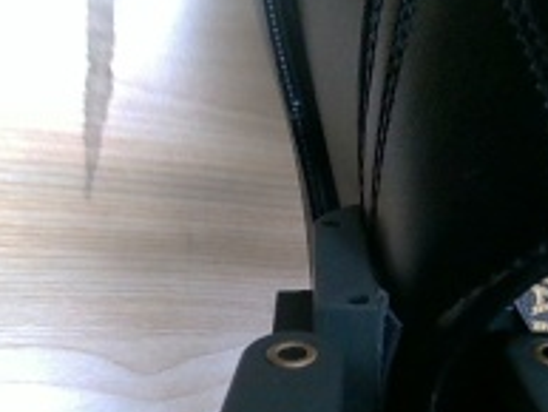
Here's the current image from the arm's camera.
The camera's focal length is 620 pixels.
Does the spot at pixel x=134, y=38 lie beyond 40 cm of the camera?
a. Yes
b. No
b
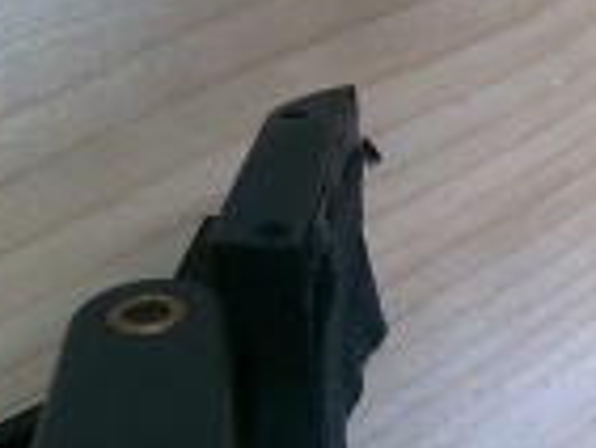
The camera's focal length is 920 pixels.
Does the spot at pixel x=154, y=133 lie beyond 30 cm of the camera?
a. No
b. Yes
a
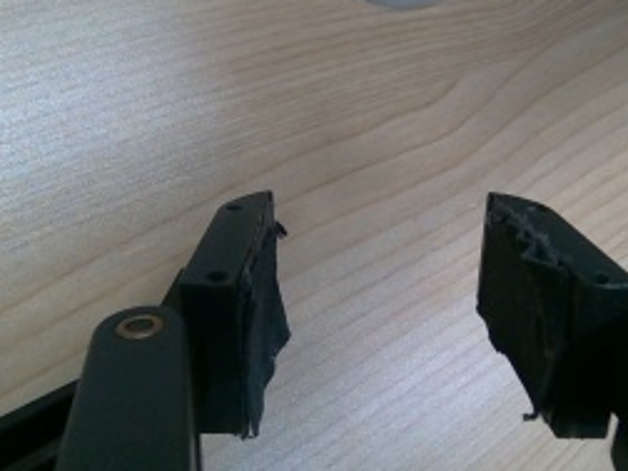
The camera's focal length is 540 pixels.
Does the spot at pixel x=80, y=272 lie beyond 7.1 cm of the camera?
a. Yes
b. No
a
